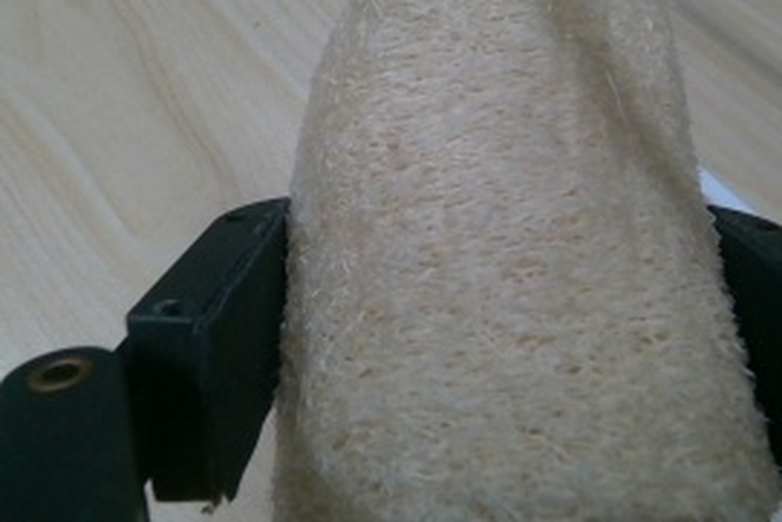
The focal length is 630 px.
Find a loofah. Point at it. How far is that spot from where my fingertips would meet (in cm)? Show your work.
Where the fingertips would meet: at (478, 232), depth ~ 11.2 cm
Loofah: at (497, 269), depth ~ 7.2 cm
Forward = object depth - fingertip depth = 7.2 - 11.2 = -4.0 cm
Right of the fingertips ~ -0.1 cm
Down from the fingertips ~ 0.2 cm
Total distance = sqrt(forward**2 + right**2 + down**2) = sqrt((-4.0)**2 + (-0.1)**2 + 0.2**2) = 4.0 cm
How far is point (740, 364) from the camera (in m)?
0.075
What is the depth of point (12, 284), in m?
0.160
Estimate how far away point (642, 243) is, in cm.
7.5
